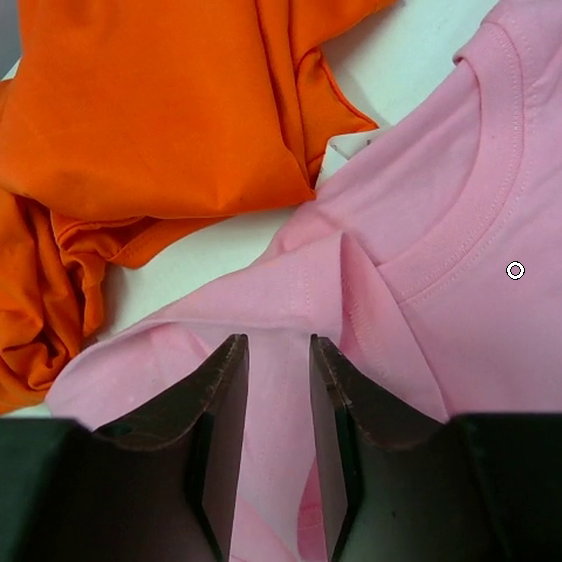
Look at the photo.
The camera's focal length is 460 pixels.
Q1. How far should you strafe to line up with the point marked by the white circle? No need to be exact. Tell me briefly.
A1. Close to 97 millimetres right.

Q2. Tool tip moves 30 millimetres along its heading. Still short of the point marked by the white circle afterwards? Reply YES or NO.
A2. YES.

